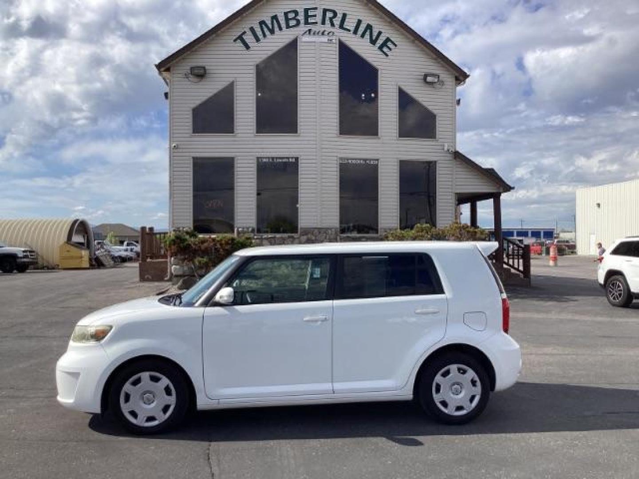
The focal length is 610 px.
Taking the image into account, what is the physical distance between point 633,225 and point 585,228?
794 centimetres

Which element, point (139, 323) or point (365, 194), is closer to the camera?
point (139, 323)

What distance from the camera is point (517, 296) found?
16625 mm

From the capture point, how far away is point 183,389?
17.4 feet

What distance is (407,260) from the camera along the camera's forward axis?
576 centimetres

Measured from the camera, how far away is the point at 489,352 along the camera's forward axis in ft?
18.3

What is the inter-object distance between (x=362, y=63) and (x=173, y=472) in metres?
16.1

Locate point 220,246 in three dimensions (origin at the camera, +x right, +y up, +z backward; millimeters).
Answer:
(-2543, -177, -15773)

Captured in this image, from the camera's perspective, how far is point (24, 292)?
18312 mm

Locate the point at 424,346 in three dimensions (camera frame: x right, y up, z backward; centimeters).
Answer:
(95, -96, -550)

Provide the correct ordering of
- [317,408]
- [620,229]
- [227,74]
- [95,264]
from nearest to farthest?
[317,408], [227,74], [95,264], [620,229]

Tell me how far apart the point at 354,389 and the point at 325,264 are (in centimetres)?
116

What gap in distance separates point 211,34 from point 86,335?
1448 cm

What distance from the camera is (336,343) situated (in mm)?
5422

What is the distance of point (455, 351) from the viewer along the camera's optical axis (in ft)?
18.4

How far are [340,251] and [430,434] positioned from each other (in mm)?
1807

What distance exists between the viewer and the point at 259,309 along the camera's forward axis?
5414 mm

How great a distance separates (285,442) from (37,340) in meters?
6.82

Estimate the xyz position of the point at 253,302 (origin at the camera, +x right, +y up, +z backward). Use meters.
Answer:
(-0.59, -0.57, -5.48)

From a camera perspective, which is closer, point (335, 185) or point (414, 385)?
point (414, 385)

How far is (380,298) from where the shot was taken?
5.60 m

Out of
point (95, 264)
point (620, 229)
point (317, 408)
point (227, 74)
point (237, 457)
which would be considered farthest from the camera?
point (620, 229)

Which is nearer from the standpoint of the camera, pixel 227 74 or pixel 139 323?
pixel 139 323
